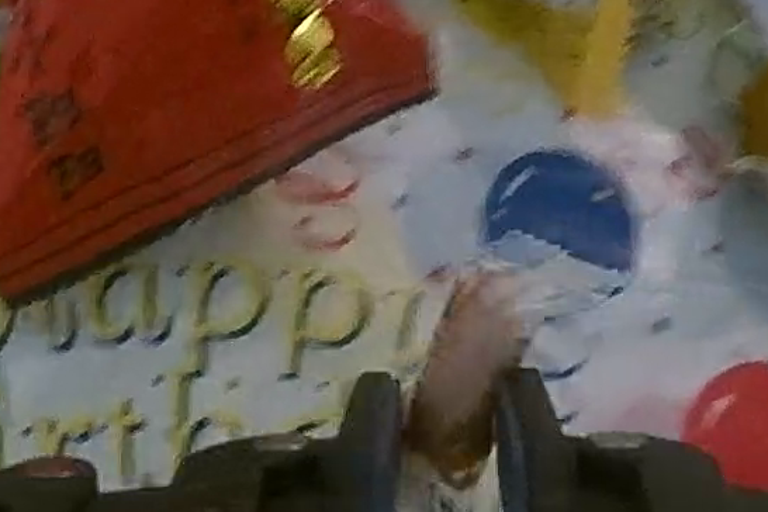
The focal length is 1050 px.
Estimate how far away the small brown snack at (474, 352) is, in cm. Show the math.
True size ≈ 2.6 cm
Opposite edges: (434, 472), (501, 273)
Apparent size = sqrt((501 - 434)^2 + (472 - 273)^2) = 210 px
Distance from the camera = focal length * true size / apparent size = 1050 * 2.6 / 210 = 13.0 cm
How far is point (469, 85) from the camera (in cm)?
27.0
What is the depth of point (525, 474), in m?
0.105
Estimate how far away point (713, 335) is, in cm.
24.0
